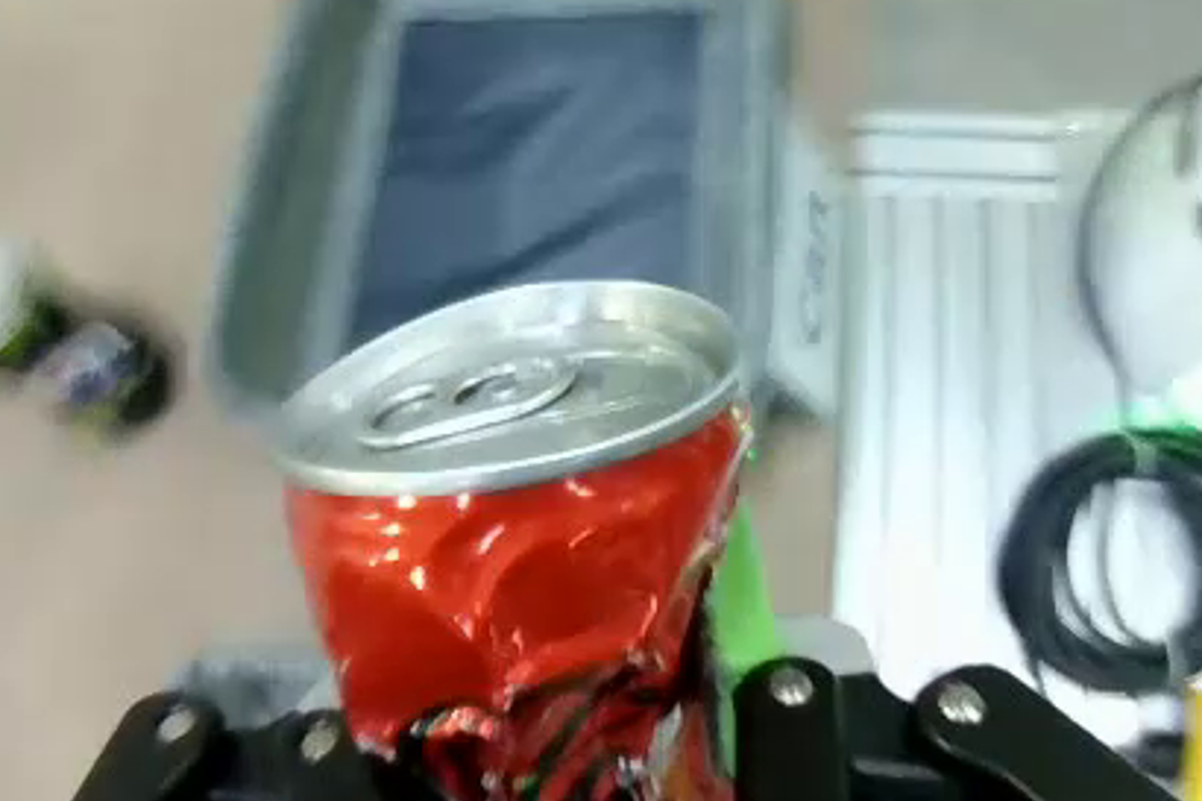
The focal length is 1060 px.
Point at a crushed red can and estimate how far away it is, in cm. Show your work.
Location: (511, 473)
Edge pixels: (321, 627), (698, 608)
Span in pixels = √((698 - 321)² + (627 - 608)²) = 377 px
Real span ≈ 4.3 cm
Distance from the camera = focal length · real span / span in pixels = 1060 · 4.3 / 377 = 12.1 cm
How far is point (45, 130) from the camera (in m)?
0.590
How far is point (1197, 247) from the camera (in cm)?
45.8
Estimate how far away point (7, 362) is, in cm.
40.7
